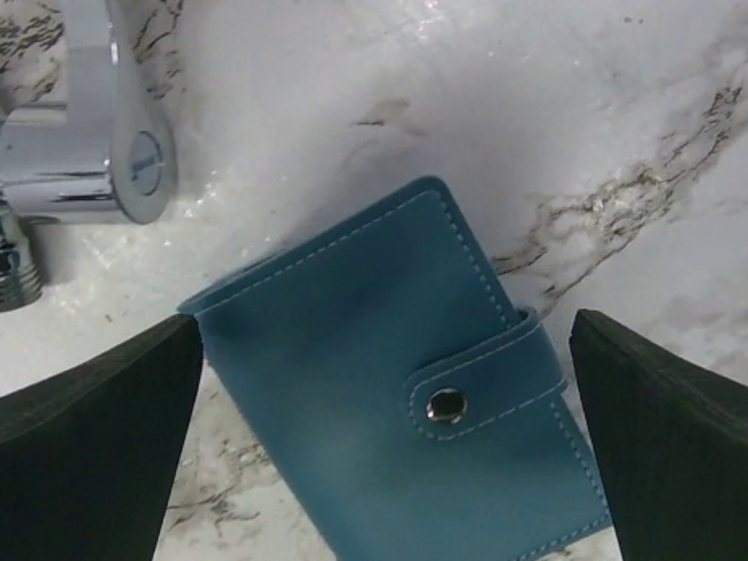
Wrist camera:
**Question:** Is more or less of the chrome tap fitting found on the photo's left half than on its right half?
**Answer:** more

**Question:** Which side edge of the image, left or right, would the chrome tap fitting reach first if pushed sideways along the shortest route out?
**Answer:** left

